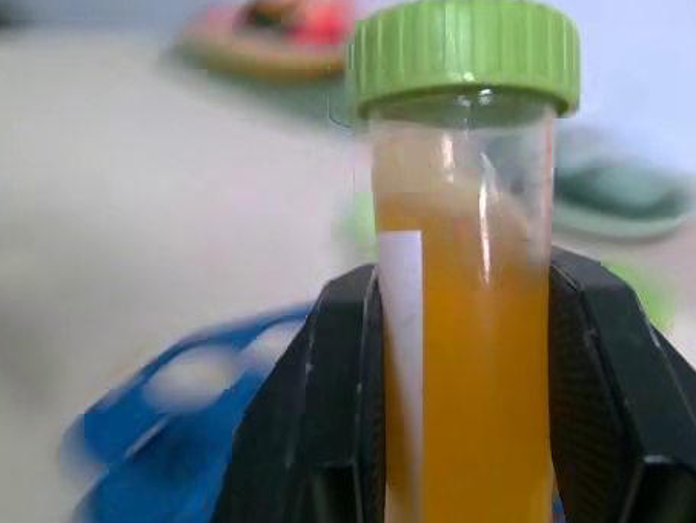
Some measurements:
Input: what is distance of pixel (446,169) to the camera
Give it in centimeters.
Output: 7.6 cm
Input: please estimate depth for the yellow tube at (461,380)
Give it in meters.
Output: 0.077 m
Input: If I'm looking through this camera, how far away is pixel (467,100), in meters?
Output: 0.074 m
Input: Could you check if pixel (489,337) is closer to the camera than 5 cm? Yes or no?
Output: no
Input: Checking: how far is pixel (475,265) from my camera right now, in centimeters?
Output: 7.7 cm
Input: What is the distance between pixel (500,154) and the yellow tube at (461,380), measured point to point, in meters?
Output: 0.029 m
